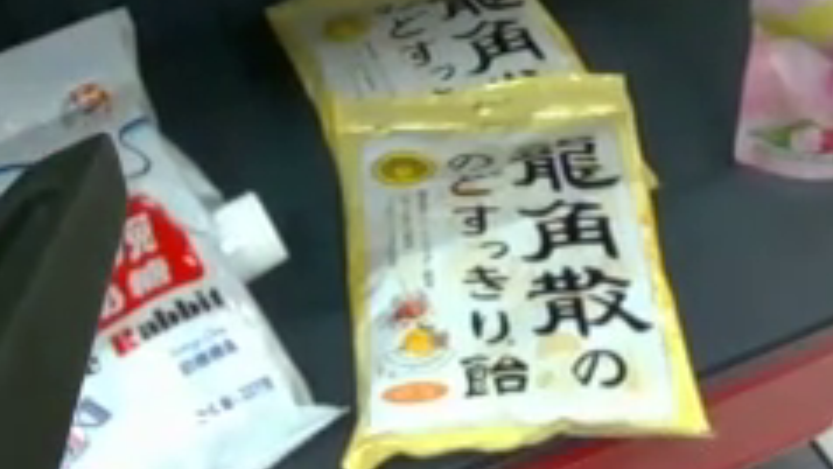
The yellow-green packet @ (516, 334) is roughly 12.0cm across.
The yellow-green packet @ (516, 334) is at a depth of 43.1cm.
